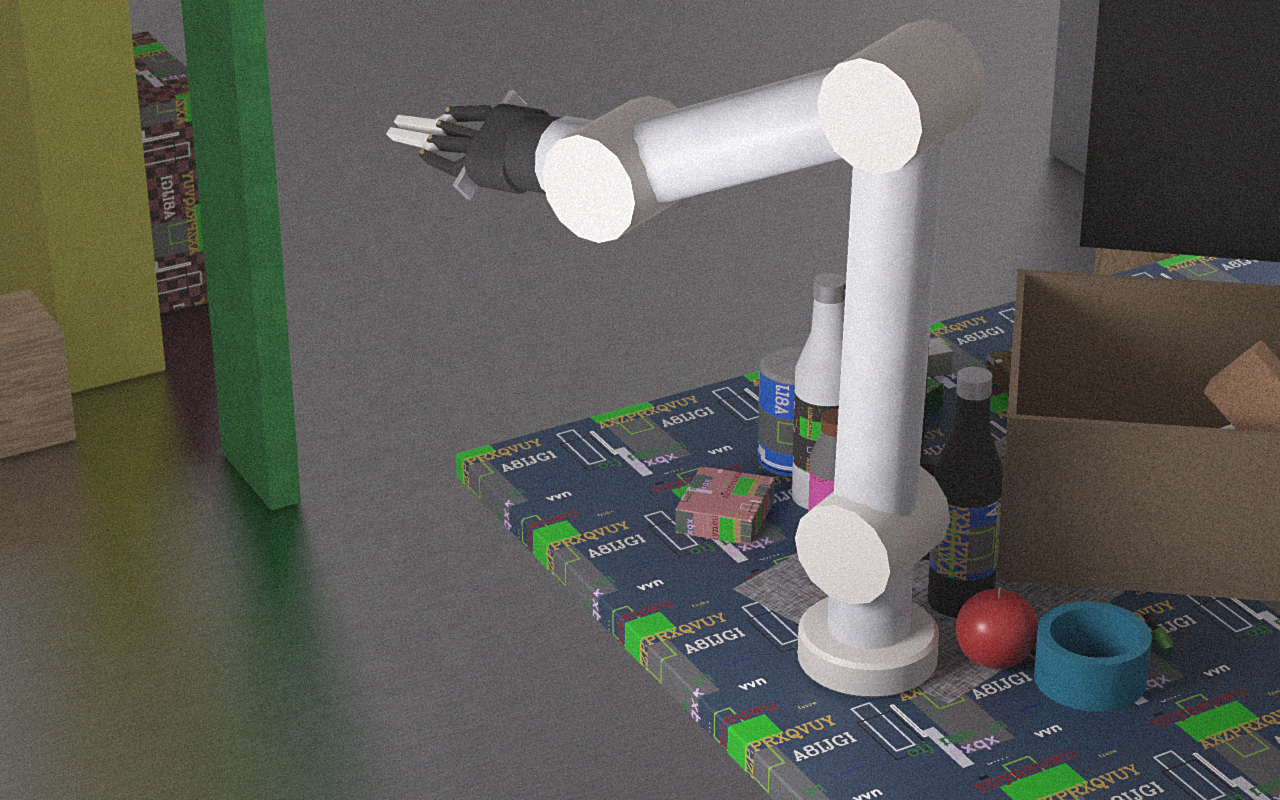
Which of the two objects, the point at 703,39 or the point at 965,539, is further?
the point at 703,39

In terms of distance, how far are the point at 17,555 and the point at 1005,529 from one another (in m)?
1.973

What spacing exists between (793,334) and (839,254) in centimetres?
32.2

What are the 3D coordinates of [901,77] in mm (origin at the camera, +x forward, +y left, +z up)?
(2049, -197, 242)

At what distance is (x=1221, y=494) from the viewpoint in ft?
7.910

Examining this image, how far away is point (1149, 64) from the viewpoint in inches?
110.28

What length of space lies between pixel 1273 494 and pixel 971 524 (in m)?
0.270

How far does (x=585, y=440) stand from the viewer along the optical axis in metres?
2.718

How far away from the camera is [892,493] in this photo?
7.400 feet

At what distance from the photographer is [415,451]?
4252mm

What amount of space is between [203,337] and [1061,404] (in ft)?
7.218

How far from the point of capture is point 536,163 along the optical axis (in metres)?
2.274

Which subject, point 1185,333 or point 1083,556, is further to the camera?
point 1185,333

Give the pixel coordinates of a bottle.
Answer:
(968,500)

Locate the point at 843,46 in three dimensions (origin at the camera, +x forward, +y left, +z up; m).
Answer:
(5.731, -0.428, 0.743)

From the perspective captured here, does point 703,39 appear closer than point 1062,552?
No

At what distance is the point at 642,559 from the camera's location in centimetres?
252.4

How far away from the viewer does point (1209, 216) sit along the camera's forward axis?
2.868 metres
